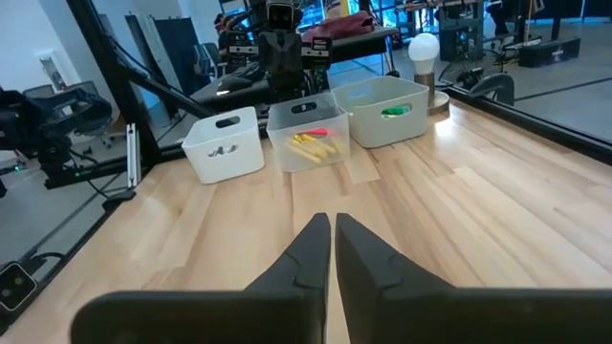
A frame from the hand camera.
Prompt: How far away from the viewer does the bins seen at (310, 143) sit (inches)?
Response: Its depth is about 20.4 inches.

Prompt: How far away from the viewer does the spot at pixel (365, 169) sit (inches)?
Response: Its depth is about 19.4 inches.

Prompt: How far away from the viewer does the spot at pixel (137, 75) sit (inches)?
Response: Its depth is about 26.0 inches.

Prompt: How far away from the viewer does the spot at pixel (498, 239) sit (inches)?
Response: Its depth is about 11.9 inches.

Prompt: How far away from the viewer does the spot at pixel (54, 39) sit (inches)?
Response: Its depth is about 163.5 inches.

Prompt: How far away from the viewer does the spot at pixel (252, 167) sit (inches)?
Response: Its depth is about 22.5 inches.

